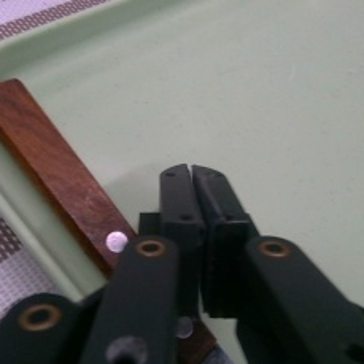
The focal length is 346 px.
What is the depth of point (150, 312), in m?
0.054
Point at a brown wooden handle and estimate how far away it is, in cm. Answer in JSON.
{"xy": [48, 166], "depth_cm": 9.8}
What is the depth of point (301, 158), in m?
0.141
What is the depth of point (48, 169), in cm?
9.8
